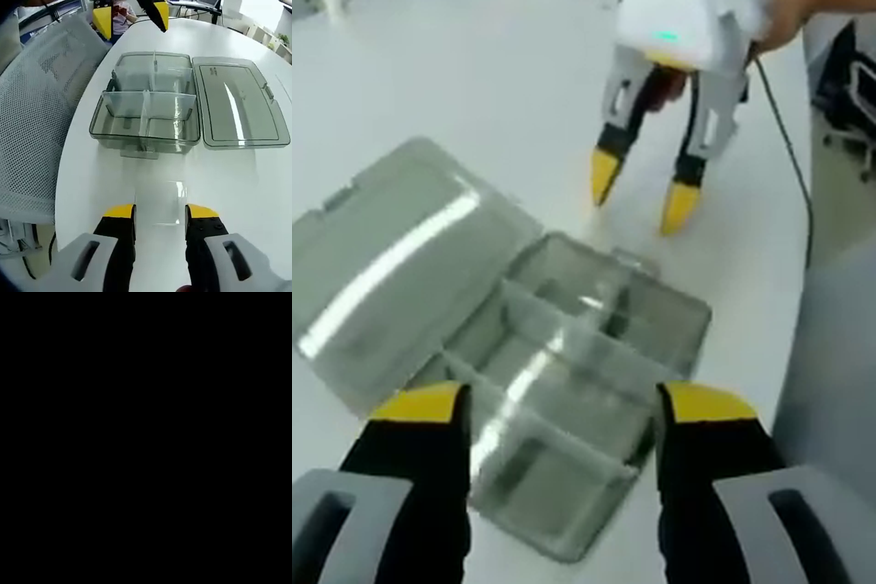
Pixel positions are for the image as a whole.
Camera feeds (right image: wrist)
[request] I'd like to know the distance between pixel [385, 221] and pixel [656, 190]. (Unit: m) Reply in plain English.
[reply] That's roughly 0.243 m.
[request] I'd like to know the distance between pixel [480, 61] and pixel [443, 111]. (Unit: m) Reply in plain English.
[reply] That's roughly 0.155 m.
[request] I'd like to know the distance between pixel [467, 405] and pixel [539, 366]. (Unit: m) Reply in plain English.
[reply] That's roughly 0.141 m.
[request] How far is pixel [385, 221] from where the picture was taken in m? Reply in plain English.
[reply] Somewhere near 0.222 m.
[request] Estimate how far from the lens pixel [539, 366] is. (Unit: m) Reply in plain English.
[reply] Roughly 0.245 m from the viewpoint.
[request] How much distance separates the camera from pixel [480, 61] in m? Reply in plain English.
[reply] Around 0.485 m.
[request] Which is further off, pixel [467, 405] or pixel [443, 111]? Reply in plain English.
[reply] Pixel [443, 111] is farther.
